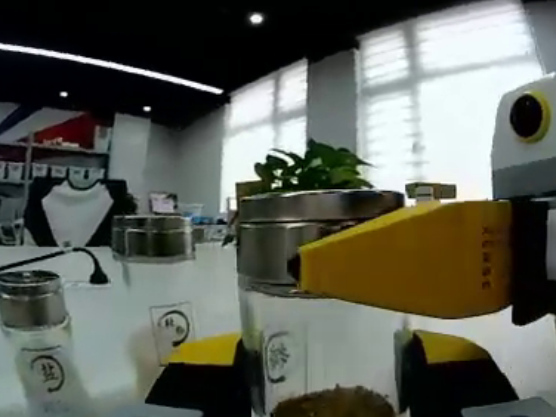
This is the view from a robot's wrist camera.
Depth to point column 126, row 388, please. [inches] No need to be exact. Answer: about 7 in
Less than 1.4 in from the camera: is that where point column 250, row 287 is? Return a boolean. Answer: false
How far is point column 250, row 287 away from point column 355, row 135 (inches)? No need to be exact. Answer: about 112 in
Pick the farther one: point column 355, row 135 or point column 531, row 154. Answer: point column 355, row 135
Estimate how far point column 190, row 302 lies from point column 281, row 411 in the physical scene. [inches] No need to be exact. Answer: about 4 in
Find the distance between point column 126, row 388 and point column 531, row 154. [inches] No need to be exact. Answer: about 11 in
